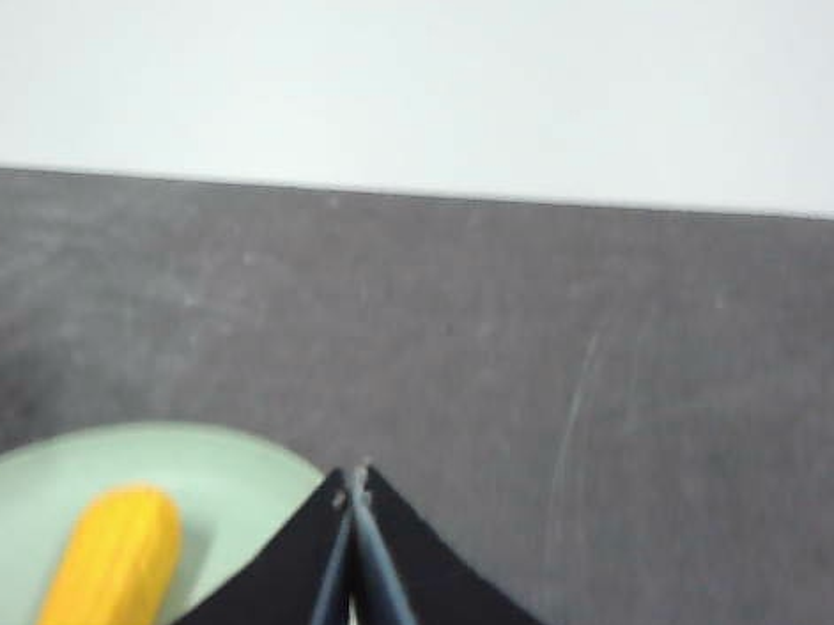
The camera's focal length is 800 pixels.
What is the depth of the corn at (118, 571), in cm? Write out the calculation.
Actual size ≈ 4.2 cm
Opposite edges: (66, 551), (168, 591)
Size in the image = √((168 - 66)² + (591 - 551)²) = 110 px
Depth = focal length · actual size / size in the image = 800 · 4.2 / 110 = 30.5 cm
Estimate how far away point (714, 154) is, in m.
0.726
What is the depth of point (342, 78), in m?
0.758
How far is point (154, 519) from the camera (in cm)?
31.9
